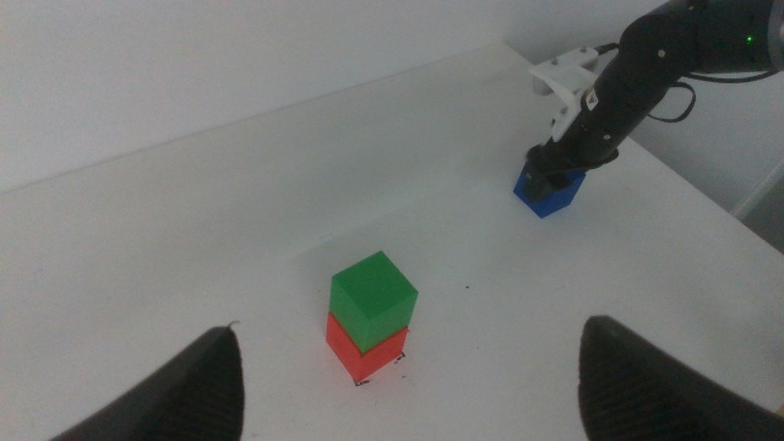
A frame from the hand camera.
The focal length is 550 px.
How far are the fingers' ends from the green cube?
Answer:
313 mm
